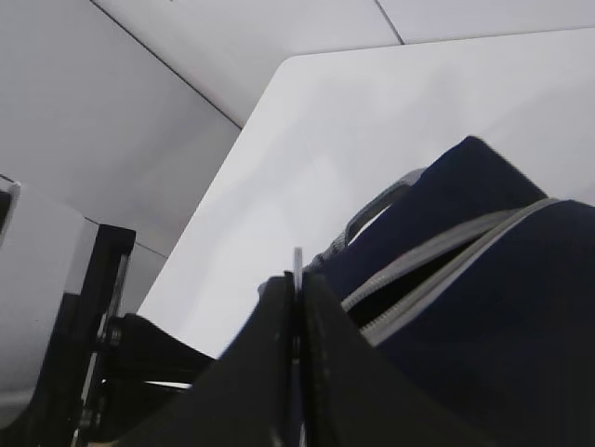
### How far does the camera sit from pixel [42, 30]?
[A] 92.1 cm [B] 152.1 cm
[A] 92.1 cm

### how far is pixel [331, 306] from pixel [156, 80] in real life
[A] 161.4 cm [B] 232.2 cm [C] 334.0 cm [D] 112.2 cm
[D] 112.2 cm

### Not the pixel distance, the real one: how far is pixel [280, 417] from pixel [42, 30]?
[A] 55.7 cm [B] 107.0 cm
[B] 107.0 cm

### distance camera pixel [349, 147]
[A] 61.0 cm [B] 29.0 cm
[A] 61.0 cm

